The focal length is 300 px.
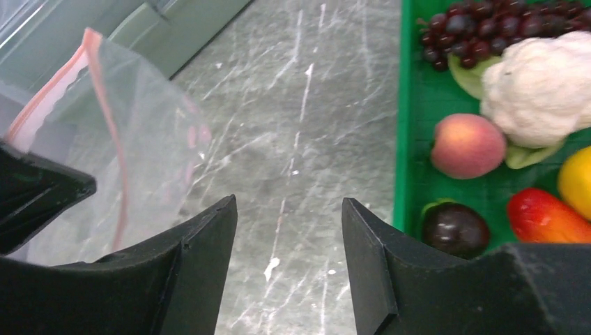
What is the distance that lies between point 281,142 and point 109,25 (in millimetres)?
312

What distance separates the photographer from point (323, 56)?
0.47 metres

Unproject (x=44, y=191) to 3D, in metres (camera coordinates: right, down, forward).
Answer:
(-0.166, 0.016, 0.194)

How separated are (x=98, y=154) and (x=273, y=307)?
46.0cm

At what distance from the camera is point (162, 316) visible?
70 mm

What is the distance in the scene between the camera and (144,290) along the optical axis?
62 millimetres

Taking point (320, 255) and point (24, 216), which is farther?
point (320, 255)

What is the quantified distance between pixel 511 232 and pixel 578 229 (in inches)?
2.42

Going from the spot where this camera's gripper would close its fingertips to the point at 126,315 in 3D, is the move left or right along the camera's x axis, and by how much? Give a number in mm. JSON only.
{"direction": "left", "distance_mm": 28}

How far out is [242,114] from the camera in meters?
0.49

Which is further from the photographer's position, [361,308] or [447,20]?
[447,20]

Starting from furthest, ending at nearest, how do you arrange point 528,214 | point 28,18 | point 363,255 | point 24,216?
point 28,18 > point 528,214 > point 24,216 > point 363,255

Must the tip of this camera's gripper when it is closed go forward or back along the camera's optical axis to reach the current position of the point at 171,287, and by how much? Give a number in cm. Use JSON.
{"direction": "back", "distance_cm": 7.4}

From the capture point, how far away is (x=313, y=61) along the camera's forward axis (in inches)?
18.68

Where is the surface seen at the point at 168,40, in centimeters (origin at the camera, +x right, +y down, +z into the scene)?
(-22.0, -20.9, 49.9)

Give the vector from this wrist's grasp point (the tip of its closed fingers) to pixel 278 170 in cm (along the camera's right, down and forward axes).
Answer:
(-2.7, -1.2, 29.4)

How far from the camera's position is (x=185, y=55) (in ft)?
1.80

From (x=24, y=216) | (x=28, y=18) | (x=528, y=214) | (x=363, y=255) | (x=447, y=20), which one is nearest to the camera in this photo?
(x=363, y=255)

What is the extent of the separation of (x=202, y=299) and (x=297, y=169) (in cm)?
33.8

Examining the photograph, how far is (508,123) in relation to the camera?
31.1 cm

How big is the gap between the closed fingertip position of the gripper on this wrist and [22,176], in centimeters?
16.4

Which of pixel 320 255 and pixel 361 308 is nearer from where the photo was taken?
pixel 361 308

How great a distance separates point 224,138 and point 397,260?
1.486ft

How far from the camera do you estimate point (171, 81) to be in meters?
0.57

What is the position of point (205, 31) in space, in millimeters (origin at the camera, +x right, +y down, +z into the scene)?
(-170, -241, 537)

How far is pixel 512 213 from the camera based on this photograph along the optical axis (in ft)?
0.98

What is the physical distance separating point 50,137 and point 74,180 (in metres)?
0.53
